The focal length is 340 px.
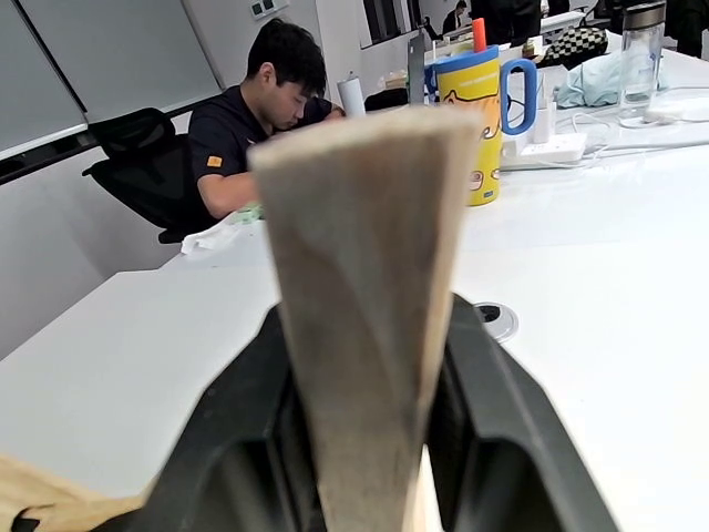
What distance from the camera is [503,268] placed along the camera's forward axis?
1.265 feet

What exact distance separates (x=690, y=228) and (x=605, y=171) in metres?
0.184

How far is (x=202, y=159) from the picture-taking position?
893 mm

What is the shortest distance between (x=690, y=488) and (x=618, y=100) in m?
0.748

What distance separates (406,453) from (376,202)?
49mm

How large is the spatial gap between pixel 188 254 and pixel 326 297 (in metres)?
0.728

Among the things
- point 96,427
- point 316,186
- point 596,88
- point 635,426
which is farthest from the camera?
point 596,88

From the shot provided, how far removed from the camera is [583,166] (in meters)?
0.534

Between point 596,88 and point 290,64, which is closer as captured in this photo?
point 596,88

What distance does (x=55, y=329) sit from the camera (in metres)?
0.568

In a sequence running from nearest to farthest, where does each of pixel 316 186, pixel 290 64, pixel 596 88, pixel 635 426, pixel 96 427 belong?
pixel 316 186 < pixel 635 426 < pixel 96 427 < pixel 596 88 < pixel 290 64

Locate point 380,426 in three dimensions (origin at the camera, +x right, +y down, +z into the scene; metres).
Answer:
(0.004, 0.028, 0.064)

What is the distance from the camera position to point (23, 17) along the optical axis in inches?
52.35

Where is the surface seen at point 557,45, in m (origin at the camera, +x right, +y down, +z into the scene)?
(0.702, -0.837, 1.195)

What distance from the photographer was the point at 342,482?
0.071 meters

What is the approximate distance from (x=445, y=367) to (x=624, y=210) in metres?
0.478

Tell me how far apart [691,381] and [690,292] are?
0.101 m

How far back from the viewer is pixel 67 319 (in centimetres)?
58.9

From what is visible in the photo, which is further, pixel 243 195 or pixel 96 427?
pixel 243 195

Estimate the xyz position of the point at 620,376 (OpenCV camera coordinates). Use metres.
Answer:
(0.192, 0.071, 0.249)

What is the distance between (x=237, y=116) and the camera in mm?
1012

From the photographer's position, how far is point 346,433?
6.5 cm

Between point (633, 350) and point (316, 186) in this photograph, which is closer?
point (316, 186)
